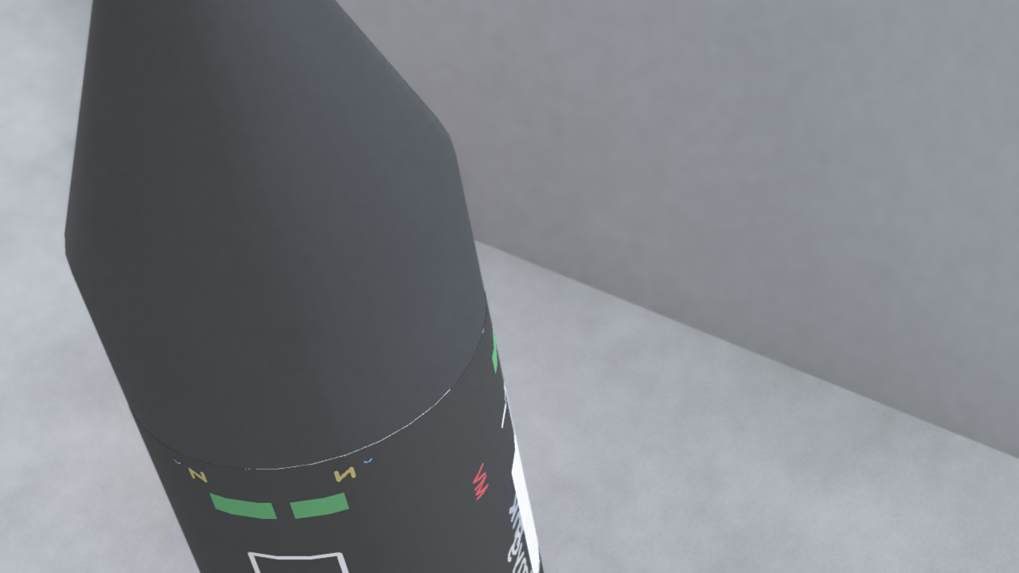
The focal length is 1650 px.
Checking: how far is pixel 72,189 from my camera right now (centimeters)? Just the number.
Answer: 30.3
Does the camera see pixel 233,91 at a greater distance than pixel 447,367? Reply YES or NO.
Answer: NO.
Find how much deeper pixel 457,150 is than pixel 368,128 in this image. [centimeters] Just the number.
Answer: 27.1
